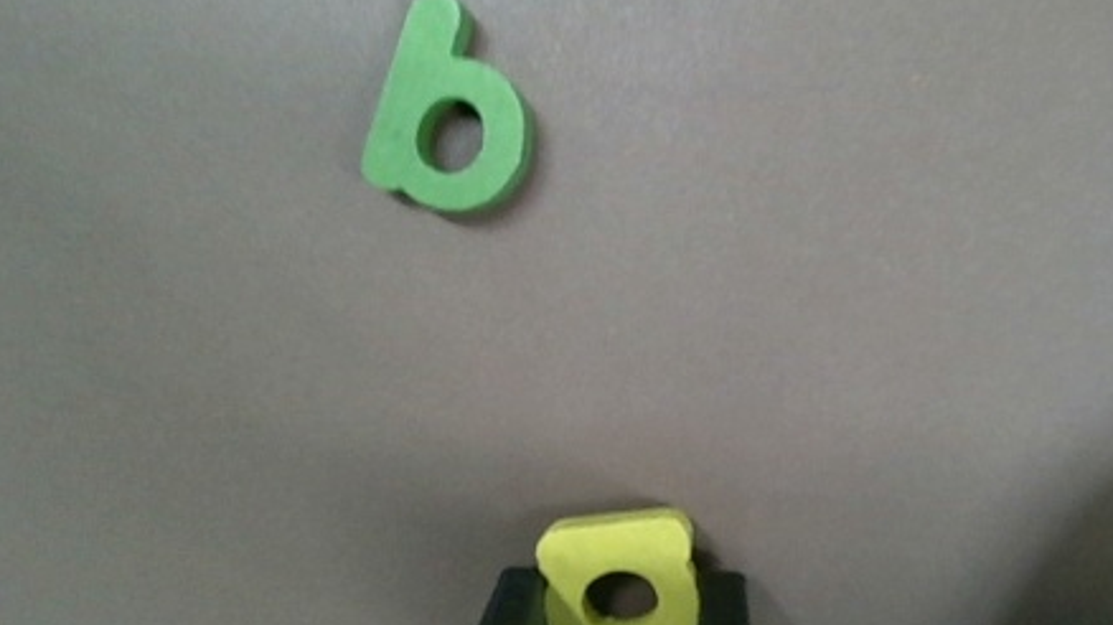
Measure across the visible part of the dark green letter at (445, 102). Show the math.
True size ≈ 2.5 cm
Edge pixels: (386, 83), (535, 132)
Size in the image = sqrt((535 - 386)^2 + (132 - 83)^2) = 157 px
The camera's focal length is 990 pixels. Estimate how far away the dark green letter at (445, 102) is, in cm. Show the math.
Depth = focal length * true size / size in the image = 990 * 2.5 / 157 = 15.8 cm
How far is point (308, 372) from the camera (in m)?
0.164
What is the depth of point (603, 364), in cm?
16.2
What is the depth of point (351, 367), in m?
0.164
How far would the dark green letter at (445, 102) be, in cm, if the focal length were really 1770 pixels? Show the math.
Depth = focal length * true size / size in the image = 1770 * 2.5 / 157 = 28.2 cm
